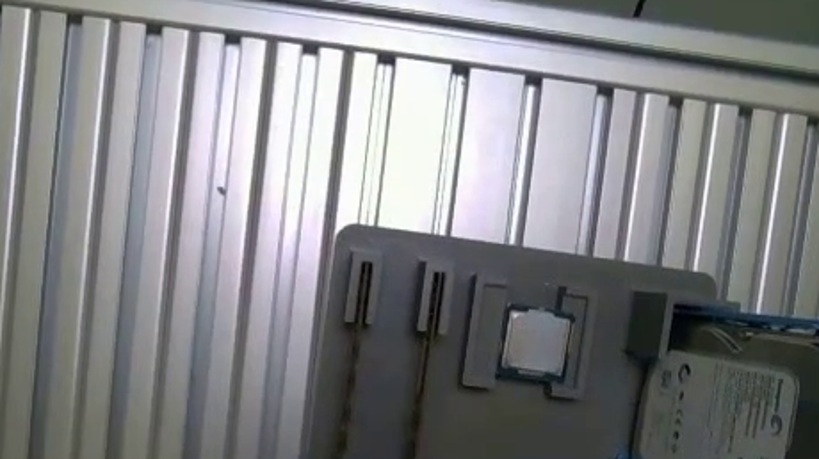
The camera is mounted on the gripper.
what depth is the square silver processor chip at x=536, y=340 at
36.0 cm
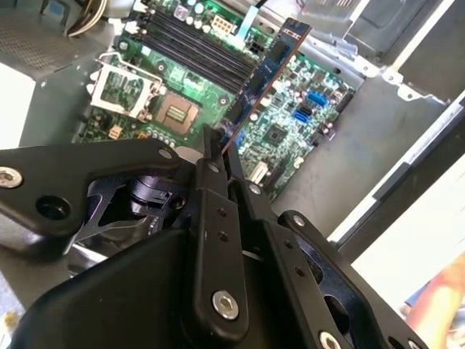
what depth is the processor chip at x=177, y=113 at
36.1 cm
